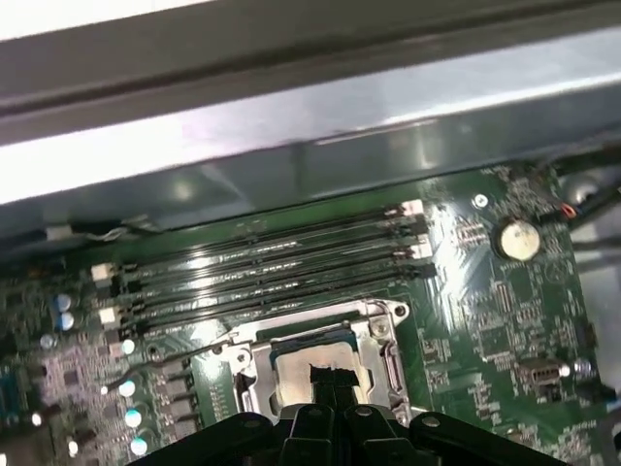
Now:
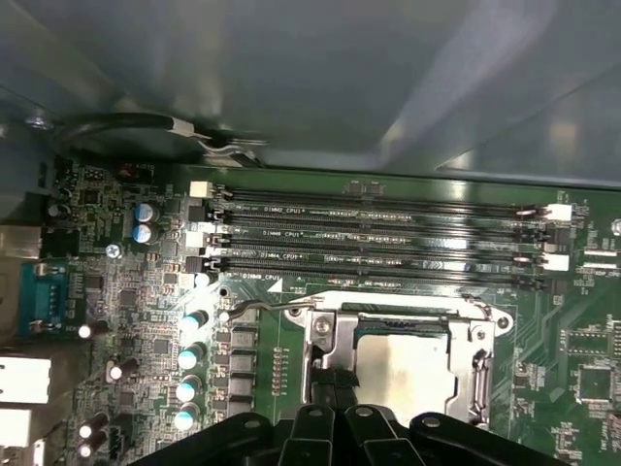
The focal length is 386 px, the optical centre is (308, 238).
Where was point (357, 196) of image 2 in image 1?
[243, 237]
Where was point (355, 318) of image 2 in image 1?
[268, 345]
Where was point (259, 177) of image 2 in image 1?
[156, 243]
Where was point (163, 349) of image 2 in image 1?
[113, 413]
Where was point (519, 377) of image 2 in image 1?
[428, 353]
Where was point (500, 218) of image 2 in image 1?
[373, 222]
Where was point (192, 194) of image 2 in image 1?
[95, 278]
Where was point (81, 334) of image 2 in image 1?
[35, 422]
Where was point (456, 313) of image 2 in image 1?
[357, 313]
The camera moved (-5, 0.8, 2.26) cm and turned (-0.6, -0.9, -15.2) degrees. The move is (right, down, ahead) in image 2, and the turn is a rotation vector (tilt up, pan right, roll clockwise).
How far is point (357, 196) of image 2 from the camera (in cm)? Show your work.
In image 1: (243, 237)
Lens distortion: small
With the camera's turn undone = (243, 237) rotated by (0.6, 0.9, 15.2) degrees = (252, 217)
Shift in x = 252 − 357 = -105 px
Pixels from centre = 252 − 308 = -56 px
Depth = (focal length × move right − pixels from centre × move ahead) / shift = (386 × (-5) − (-56) × 2.26) / (-105) = (-1930 − (-126.56)) / (-105) = -1803.44 / (-105) = 17.2 cm
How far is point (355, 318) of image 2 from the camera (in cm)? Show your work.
In image 1: (268, 345)
Lens distortion: small
With the camera's turn undone = (268, 345) rotated by (0.6, 0.9, 15.2) degrees = (248, 327)
Shift in x = 248 − 355 = -107 px
Pixels from centre = 248 − 308 = -60 px
Depth = (focal length × move right − pixels from centre × move ahead) / shift = (386 × (-5) − (-60) × 2.26) / (-107) = (-1930 − (-135.6)) / (-107) = -1794.4 / (-107) = 16.8 cm
